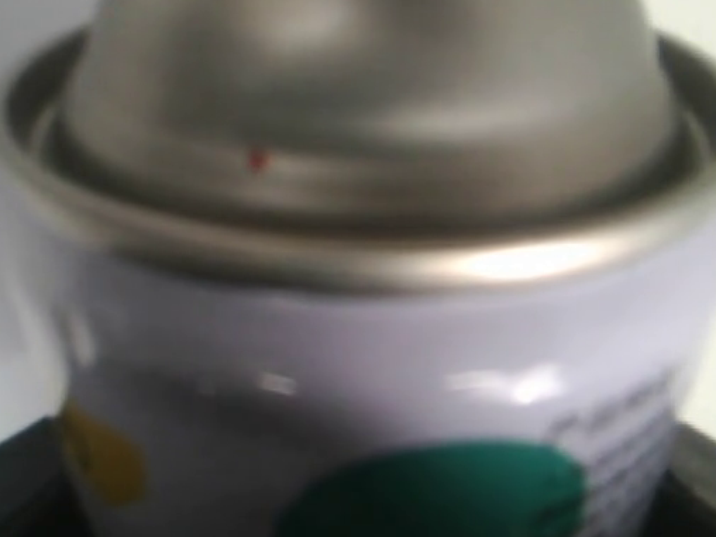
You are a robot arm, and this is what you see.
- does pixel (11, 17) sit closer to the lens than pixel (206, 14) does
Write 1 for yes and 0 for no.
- 1
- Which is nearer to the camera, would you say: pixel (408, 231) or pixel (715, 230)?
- pixel (408, 231)
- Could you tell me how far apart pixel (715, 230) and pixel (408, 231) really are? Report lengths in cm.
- 11.5 cm
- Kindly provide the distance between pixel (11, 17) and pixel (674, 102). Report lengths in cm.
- 19.5 cm
